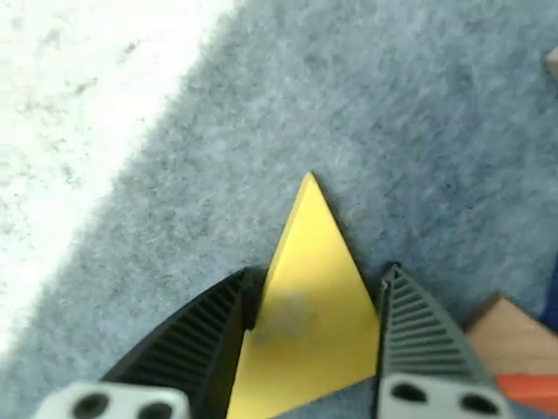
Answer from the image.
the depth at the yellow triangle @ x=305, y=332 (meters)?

0.118 m.

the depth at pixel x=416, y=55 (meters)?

0.100 m.

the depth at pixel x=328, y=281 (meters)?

0.112 m.

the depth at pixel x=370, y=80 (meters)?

0.102 m.

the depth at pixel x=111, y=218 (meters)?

0.107 m.

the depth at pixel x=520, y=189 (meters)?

0.114 m.

